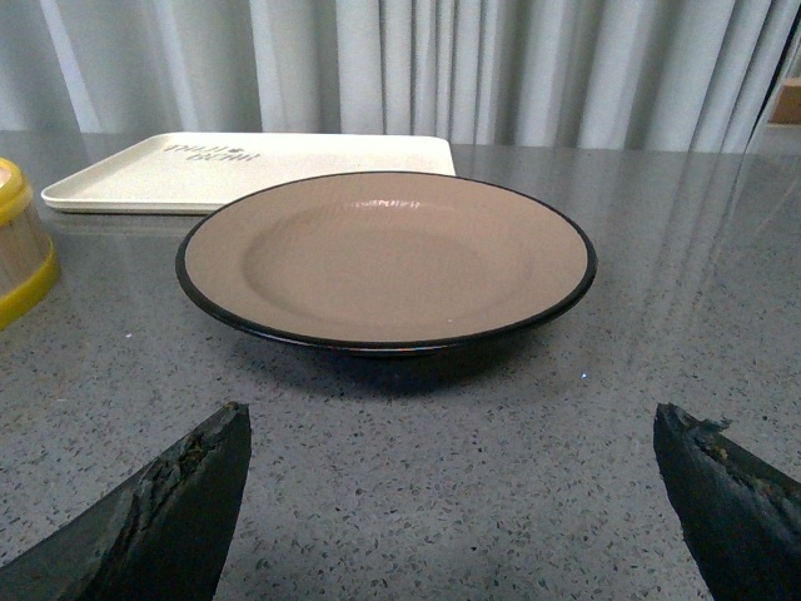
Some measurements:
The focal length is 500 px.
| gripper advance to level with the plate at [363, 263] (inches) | 8.4 |
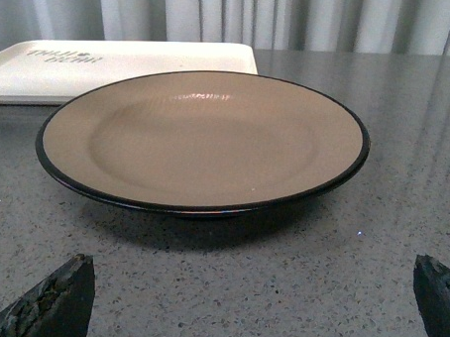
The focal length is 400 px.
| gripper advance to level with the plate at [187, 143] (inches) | 8.5 |
